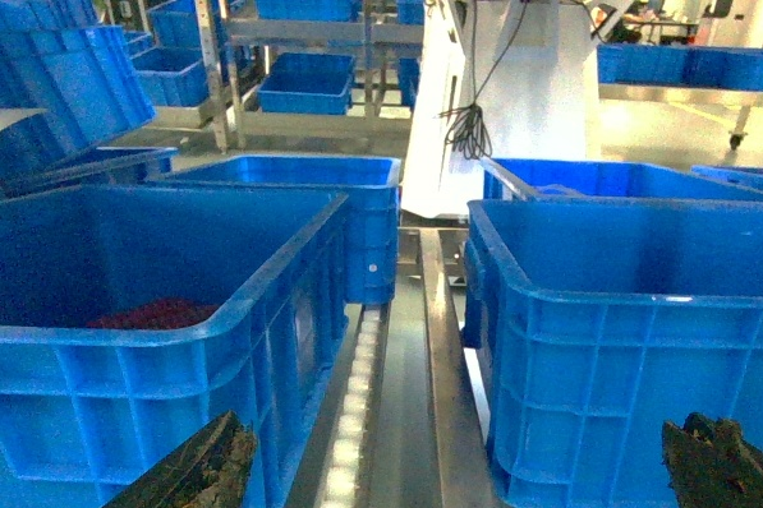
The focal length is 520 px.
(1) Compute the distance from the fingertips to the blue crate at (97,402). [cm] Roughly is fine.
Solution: 21 cm
